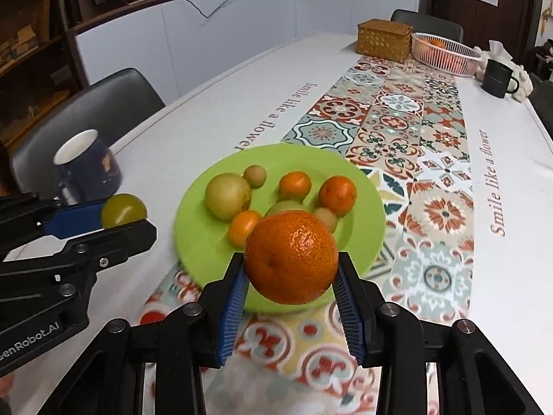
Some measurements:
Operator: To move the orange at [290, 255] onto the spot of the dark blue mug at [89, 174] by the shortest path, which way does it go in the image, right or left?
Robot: left
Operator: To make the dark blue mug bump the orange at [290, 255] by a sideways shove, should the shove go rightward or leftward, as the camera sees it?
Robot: rightward
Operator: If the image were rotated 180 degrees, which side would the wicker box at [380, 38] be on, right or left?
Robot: left
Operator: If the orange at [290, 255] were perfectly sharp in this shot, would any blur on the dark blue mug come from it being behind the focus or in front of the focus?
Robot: behind the focus
